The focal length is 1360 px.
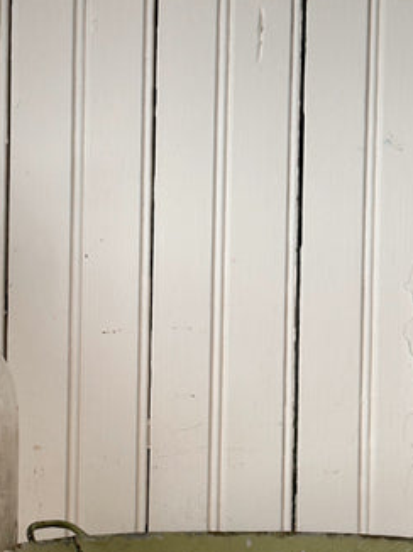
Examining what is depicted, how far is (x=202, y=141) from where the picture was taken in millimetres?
959

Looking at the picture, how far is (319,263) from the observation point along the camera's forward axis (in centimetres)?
96

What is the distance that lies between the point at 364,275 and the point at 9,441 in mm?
285

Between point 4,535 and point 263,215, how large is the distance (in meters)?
0.30

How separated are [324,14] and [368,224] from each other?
150 mm

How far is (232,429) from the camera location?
3.10 ft

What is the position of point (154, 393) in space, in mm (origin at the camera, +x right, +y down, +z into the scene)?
(-36, 82, 945)

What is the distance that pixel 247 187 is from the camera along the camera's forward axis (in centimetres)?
96

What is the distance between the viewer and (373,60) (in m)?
0.97

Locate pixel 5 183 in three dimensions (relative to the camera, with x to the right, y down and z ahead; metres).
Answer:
(-0.14, -0.06, 0.95)

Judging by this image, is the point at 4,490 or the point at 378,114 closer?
the point at 4,490

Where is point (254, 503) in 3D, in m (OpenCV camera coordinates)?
(0.03, 0.16, 0.94)

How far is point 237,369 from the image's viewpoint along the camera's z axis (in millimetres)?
949

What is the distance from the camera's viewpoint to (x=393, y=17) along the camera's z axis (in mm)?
972

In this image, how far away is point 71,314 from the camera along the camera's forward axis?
944mm

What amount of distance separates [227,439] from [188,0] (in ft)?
1.01

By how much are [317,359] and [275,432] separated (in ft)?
0.19

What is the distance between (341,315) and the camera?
96cm

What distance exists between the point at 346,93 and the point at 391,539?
0.31 m
